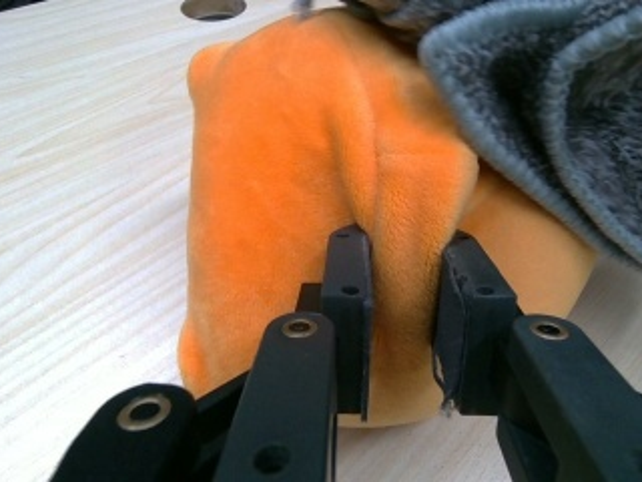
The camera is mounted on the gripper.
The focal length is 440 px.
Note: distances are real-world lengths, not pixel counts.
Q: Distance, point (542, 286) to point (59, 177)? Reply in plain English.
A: Point (542, 286) and point (59, 177) are 227 millimeters apart.
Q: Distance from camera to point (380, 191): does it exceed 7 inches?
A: No
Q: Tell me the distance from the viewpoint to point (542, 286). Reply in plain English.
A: From the viewpoint of this photo, point (542, 286) is 109 millimeters away.
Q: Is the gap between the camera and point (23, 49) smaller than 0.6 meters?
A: Yes
